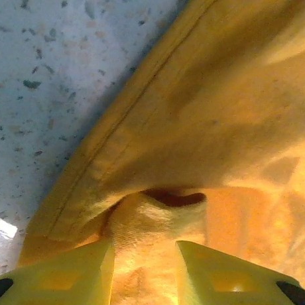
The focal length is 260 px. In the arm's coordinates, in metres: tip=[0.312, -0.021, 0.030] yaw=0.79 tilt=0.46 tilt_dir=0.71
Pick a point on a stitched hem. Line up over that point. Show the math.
Stitched hem: at (127, 113)
Spot straight below the gripper: (139, 247)
Offset right in the image: about 0.002 m
Offset up in the image: about 0.049 m
Image right, in the arm's axes = (cos(yaw), sin(yaw)) = (cos(0.79), sin(0.79)) = (0.704, 0.710)
Image up, in the arm's axes = (-sin(yaw), cos(yaw)) = (-0.710, 0.704)
Move = offset right * image right + offset up * image up = 0.002 * (0.704, 0.710) + 0.049 * (-0.710, 0.704) = (-0.033, 0.036) m
Target = tip + move = (0.312, -0.021) + (-0.033, 0.036) = (0.279, 0.015) m
Length of the move = sqrt((-0.033)^2 + 0.036^2) = 0.049 m
Lined up to begin with (within 0.02 m)? 0.049 >= 0.02, so no
